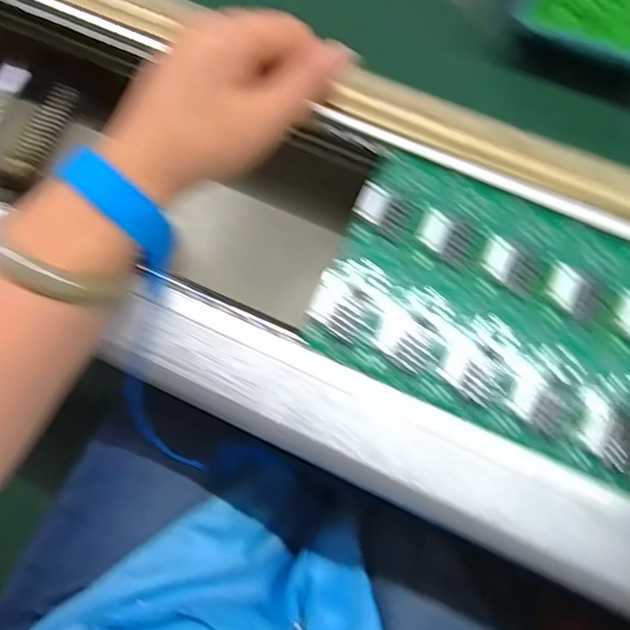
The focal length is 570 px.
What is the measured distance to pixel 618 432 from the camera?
0.974ft

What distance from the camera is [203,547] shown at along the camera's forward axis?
42.3 centimetres

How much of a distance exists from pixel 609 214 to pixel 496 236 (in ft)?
0.208

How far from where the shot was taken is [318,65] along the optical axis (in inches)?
10.79

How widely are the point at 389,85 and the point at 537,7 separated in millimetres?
91

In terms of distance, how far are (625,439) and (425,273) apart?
12.7 centimetres

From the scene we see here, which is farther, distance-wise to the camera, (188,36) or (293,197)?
(293,197)

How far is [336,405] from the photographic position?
28.8 cm

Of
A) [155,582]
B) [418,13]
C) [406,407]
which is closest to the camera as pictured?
[406,407]

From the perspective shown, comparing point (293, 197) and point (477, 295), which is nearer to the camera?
point (477, 295)

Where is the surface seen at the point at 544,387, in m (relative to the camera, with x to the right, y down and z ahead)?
(0.117, 0.036, 0.301)

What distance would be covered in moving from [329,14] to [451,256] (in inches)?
6.98

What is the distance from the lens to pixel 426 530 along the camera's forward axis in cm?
44.6

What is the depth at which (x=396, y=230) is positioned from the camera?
0.314 m

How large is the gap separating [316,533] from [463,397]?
0.236m

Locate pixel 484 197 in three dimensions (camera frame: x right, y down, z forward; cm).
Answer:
(9.5, -6.7, 32.2)

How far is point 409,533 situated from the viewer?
1.474ft

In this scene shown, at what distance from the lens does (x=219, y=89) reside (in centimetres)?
25.7

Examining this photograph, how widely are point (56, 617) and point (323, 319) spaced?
0.285 metres

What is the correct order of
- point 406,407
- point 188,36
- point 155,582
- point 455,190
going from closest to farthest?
point 188,36 → point 406,407 → point 455,190 → point 155,582

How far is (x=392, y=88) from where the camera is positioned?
31.2 centimetres

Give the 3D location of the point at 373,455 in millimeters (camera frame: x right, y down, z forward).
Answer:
(28, 67, 283)
